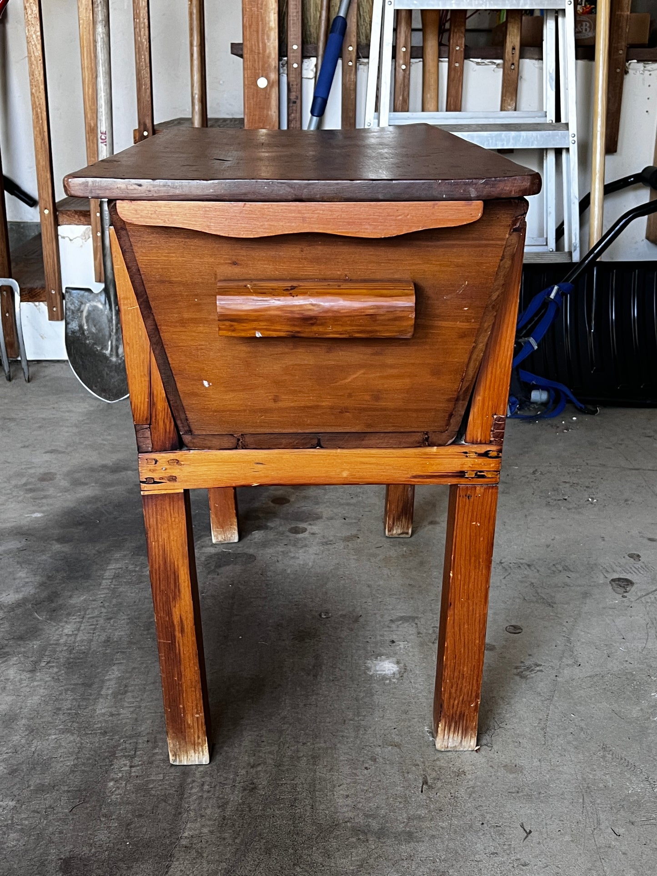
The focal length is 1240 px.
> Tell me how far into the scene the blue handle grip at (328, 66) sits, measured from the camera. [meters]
It's about 2.698 meters away.
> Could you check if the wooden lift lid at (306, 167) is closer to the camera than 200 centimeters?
yes
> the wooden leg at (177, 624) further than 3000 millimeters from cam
no
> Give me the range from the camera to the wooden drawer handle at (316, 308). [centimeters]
Around 116.5 centimeters.
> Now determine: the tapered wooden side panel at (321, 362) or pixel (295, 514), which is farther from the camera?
Pixel (295, 514), it's more distant.
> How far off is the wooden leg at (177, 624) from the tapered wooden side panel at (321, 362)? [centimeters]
Around 33.2 centimeters.
